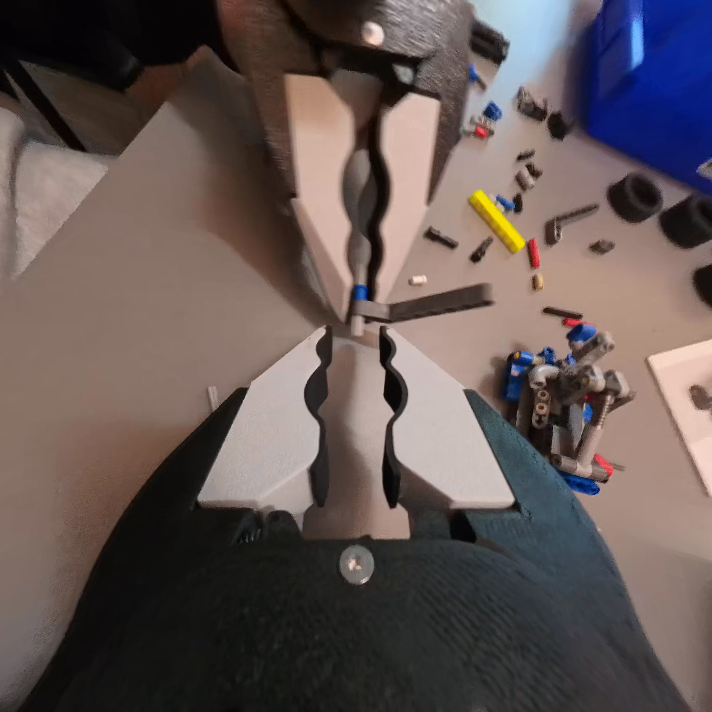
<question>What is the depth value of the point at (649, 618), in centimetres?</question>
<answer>18.2 cm</answer>
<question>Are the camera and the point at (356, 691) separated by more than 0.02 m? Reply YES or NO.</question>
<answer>YES</answer>
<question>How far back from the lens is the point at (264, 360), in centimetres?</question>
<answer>16.8 cm</answer>
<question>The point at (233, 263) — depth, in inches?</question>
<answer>7.0 in</answer>
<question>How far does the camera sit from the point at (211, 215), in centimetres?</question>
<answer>18.1 cm</answer>
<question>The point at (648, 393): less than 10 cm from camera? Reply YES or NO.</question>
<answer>NO</answer>
